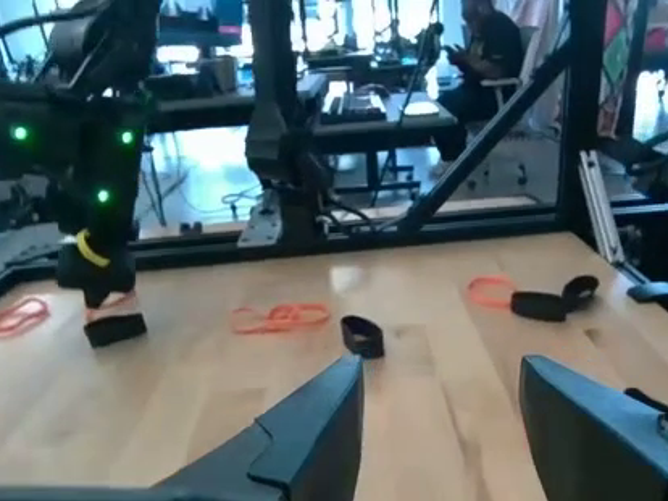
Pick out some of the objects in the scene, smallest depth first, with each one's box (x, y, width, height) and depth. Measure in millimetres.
black velcro strap: [340, 315, 46, 44]; 477 mm
black velcro strap: [510, 291, 58, 31]; 498 mm
black velcro strap: [562, 275, 38, 37]; 514 mm
orange rubber band: [231, 304, 100, 31]; 533 mm
orange rubber band: [466, 275, 50, 34]; 569 mm

